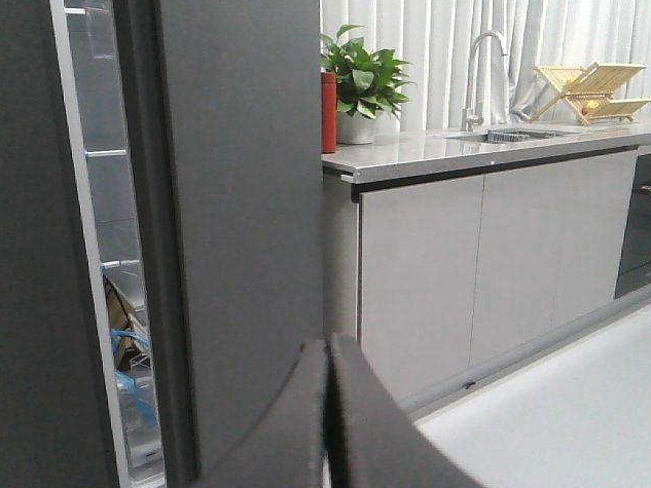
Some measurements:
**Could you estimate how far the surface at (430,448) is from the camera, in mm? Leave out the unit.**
72

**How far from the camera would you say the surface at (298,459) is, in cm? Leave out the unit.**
6.9

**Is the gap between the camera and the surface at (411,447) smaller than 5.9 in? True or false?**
true

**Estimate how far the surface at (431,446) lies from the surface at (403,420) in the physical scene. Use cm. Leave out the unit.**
0.8

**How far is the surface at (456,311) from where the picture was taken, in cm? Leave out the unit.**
164.9

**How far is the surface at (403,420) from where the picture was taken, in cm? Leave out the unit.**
7.9

